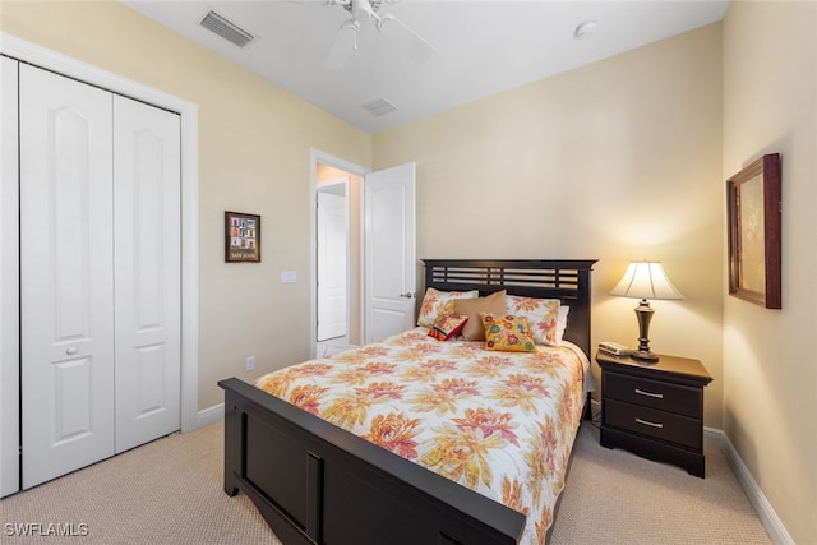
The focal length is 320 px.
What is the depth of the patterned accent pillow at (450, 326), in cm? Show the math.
Endpoints: (428, 335), (468, 318)
Actual size ≈ 36.0 cm
Size in pixels = √((468 − 428)² + (335 − 318)²) = 43 px
Depth = focal length × actual size ÷ size in pixels = 320 × 36.0 ÷ 43 = 267.9 cm
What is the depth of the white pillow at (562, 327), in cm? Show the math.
Endpoints: (564, 305), (556, 344)
Actual size ≈ 32.7 cm
Size in pixels = √((564 − 556)² + (344 − 305)²) = 40 px
Depth = focal length × actual size ÷ size in pixels = 320 × 32.7 ÷ 40 = 261.6 cm
